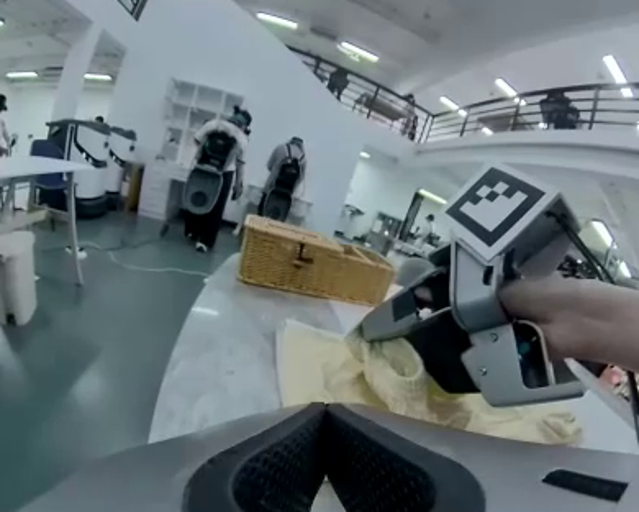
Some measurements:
> The cloth at (398,370) is less than 1 ft from camera, true? Return a boolean.
true
